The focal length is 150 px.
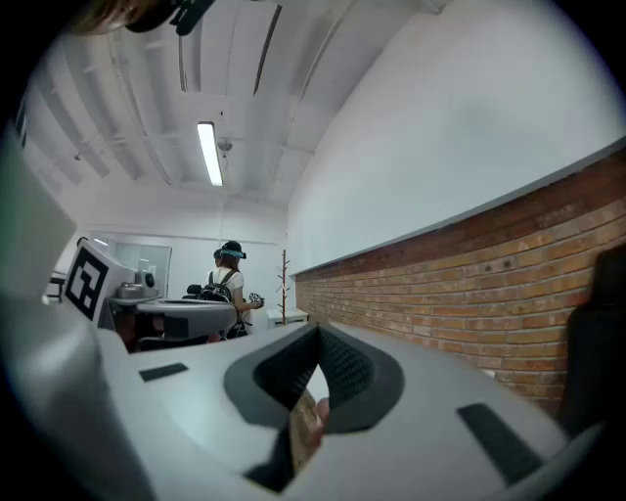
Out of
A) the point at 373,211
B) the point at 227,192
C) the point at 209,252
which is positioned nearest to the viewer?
the point at 373,211

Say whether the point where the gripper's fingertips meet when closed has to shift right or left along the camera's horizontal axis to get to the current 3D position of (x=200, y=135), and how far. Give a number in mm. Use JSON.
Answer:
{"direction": "left", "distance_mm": 1431}

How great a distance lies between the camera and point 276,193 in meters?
3.112

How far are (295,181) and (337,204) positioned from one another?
1.802m

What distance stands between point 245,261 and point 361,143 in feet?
9.540

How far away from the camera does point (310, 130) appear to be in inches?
66.48

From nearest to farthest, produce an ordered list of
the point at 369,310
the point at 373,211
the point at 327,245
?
1. the point at 373,211
2. the point at 369,310
3. the point at 327,245

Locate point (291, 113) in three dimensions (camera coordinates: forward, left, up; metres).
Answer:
(1.433, 0.320, 1.702)

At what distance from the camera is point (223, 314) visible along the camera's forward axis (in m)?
0.126

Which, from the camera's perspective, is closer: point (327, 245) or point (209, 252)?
point (327, 245)

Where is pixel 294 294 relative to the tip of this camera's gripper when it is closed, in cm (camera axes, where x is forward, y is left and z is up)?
(292.8, 47.6, -90.9)

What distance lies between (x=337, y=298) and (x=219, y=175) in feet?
8.428

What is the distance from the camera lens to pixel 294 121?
5.095 ft

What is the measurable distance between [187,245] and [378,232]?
3.488 m

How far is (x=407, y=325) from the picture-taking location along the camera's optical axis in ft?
2.429

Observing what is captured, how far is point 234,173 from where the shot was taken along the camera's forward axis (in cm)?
244.5

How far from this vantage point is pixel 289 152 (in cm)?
204.9

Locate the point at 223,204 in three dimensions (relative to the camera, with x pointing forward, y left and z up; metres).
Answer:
(2.961, 2.158, 1.011)

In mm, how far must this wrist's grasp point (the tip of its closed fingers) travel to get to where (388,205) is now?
848

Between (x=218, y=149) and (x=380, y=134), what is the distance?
7.761 ft

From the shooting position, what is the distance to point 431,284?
64.7 centimetres

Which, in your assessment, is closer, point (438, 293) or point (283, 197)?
point (438, 293)

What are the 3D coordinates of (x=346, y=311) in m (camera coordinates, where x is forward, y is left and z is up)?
(1.326, -0.279, -0.599)

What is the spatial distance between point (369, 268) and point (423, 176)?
743 mm

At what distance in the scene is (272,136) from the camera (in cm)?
175.3

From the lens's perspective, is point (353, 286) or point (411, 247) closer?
point (411, 247)

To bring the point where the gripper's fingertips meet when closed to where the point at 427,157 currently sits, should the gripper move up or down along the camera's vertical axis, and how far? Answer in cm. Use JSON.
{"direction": "up", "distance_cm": 49.1}
